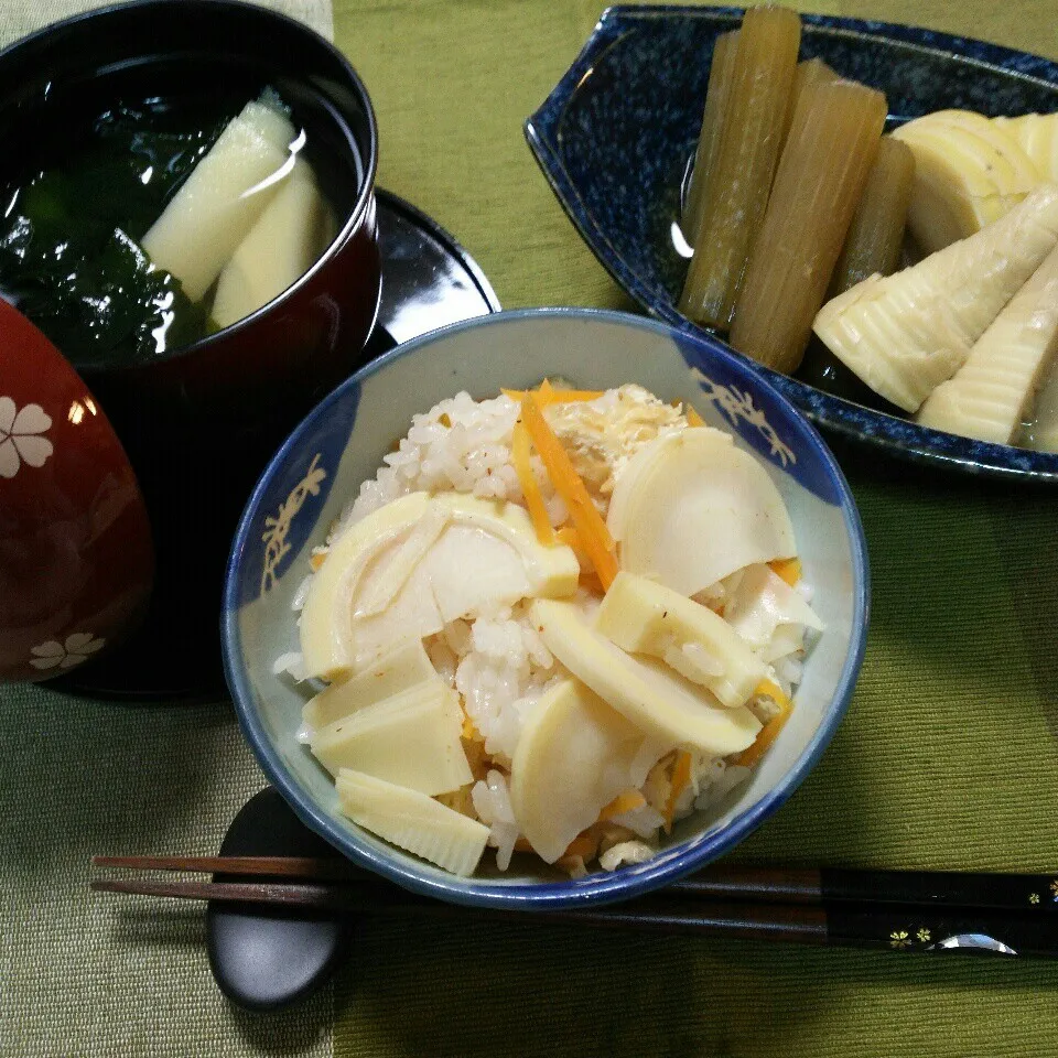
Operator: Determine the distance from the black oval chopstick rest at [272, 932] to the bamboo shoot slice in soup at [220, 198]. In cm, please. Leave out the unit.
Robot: 14.9
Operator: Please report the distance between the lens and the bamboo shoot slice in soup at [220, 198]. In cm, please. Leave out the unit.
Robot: 28.6
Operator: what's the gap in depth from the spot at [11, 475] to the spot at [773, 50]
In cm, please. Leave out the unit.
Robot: 9.1
